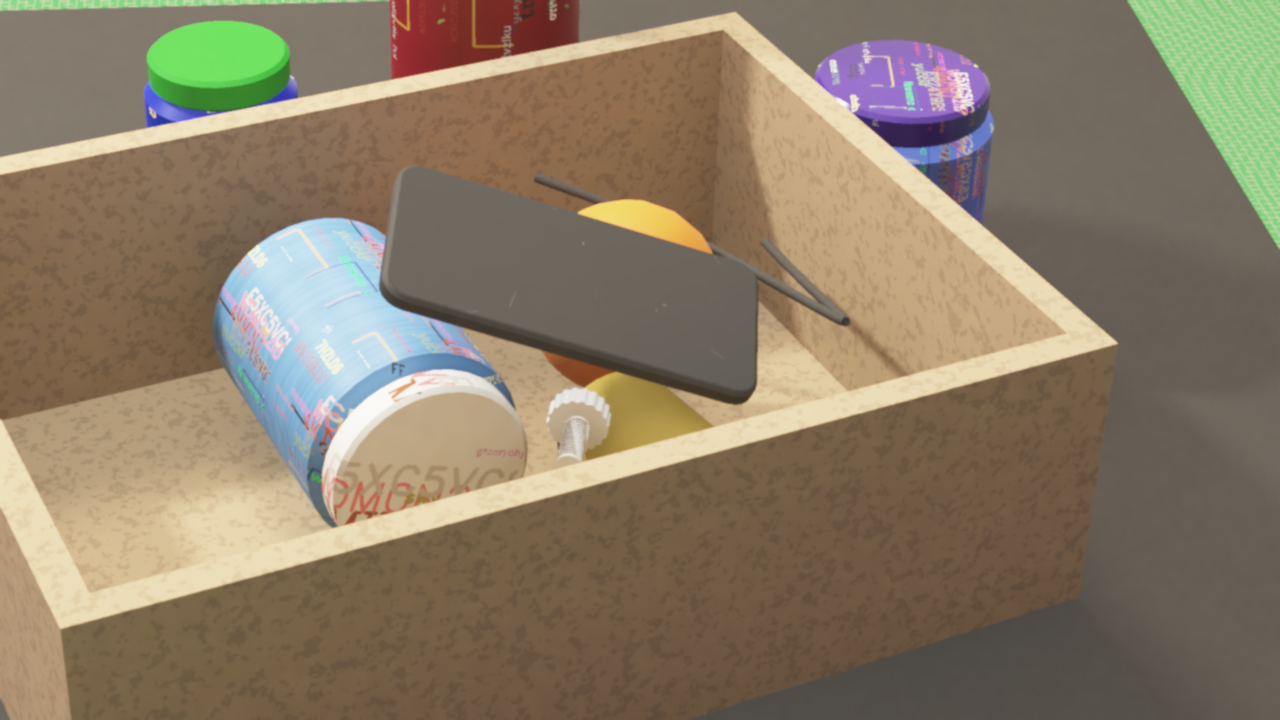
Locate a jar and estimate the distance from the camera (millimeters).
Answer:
(360,378), 1006 millimeters

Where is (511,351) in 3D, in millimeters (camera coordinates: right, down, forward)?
(-57, -4, 1176)

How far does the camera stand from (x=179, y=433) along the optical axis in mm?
1116

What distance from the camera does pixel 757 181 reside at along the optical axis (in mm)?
1190

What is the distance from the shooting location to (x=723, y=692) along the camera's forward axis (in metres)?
0.981

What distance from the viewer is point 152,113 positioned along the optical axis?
1.178 metres

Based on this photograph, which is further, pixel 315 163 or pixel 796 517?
pixel 315 163

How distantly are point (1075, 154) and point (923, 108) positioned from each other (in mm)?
231

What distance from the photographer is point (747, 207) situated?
47.46 inches

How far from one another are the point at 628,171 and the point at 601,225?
163 mm

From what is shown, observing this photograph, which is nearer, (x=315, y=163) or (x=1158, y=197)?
(x=315, y=163)

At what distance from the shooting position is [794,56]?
4.692 ft

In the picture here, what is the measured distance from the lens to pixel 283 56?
1.181 meters

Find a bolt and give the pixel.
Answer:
(577, 424)

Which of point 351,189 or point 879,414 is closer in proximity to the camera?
point 879,414

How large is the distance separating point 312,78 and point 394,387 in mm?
429

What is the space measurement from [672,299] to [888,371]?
5.11 inches

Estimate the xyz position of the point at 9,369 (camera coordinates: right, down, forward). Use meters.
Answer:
(-0.264, 0.004, 1.109)

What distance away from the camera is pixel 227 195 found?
1.114 metres
